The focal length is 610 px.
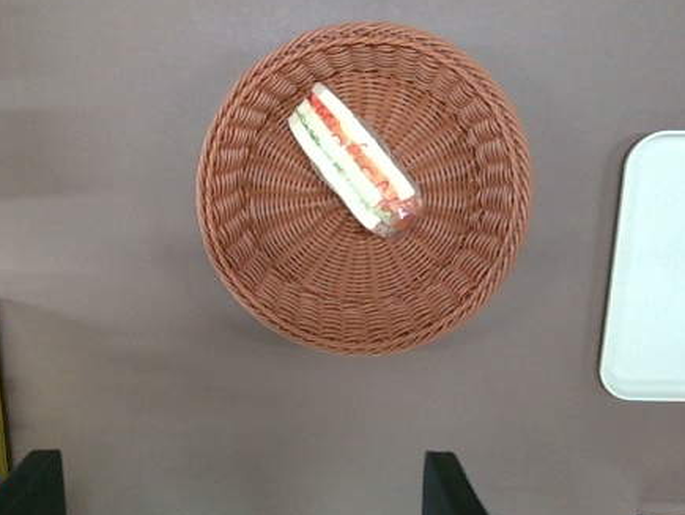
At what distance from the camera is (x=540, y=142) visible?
0.58 metres

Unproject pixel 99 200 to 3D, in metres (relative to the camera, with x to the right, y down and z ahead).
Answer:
(-0.242, -0.057, 0.593)

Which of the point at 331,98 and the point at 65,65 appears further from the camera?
the point at 65,65

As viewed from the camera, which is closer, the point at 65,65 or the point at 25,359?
the point at 65,65

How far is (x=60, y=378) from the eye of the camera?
636mm

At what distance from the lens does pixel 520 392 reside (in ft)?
2.10

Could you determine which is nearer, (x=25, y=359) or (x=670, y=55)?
(x=670, y=55)

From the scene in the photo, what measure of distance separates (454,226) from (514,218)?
0.06 metres

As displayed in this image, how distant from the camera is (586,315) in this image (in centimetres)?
62.2

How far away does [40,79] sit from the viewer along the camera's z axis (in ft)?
1.86

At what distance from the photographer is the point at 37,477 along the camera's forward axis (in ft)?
0.42

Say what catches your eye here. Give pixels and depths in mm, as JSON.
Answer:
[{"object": "basket", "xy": [260, 259], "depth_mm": 592}, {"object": "sandwich", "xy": [355, 159], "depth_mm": 489}]

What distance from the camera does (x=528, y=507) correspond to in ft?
2.20

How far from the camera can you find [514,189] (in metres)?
0.54

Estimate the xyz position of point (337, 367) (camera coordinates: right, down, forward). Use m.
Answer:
(-0.006, 0.114, 0.634)

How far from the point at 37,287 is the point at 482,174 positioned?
461mm

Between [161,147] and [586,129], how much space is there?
400mm

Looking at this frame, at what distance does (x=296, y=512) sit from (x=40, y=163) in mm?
461
